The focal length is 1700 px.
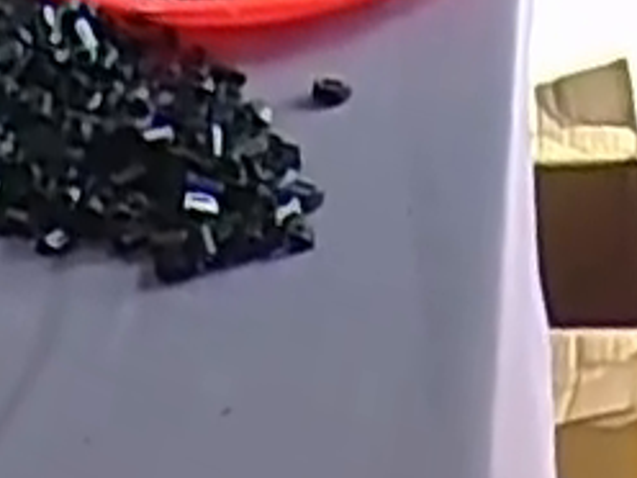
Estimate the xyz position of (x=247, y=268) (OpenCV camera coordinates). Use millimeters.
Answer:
(-25, 10, 601)

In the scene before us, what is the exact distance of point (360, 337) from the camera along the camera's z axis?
572 millimetres

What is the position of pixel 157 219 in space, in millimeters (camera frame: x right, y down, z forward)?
(-59, -7, 622)

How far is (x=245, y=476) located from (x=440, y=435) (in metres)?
0.064

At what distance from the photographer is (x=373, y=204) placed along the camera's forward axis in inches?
24.66

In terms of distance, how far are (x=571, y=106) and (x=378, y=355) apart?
0.742 meters

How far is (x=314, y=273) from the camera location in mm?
599

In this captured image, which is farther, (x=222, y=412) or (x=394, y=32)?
(x=394, y=32)

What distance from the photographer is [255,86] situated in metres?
0.703

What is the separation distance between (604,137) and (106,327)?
704 millimetres

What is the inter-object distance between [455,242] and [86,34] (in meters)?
0.213

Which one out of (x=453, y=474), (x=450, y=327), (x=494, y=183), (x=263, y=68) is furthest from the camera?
(x=263, y=68)

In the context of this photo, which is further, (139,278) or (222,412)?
(139,278)

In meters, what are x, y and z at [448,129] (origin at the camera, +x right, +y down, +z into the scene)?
(0.051, -0.043, 0.669)

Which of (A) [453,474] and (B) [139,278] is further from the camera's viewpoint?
(B) [139,278]

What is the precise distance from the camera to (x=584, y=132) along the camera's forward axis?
1.234m

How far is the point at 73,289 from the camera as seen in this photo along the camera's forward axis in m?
0.610

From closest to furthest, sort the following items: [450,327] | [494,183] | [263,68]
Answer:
[450,327]
[494,183]
[263,68]

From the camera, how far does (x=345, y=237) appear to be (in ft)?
2.016

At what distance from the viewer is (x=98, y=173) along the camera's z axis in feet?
2.121

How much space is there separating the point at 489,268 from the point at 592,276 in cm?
69.2

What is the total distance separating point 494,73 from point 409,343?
0.177 m

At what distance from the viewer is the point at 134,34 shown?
0.746 m
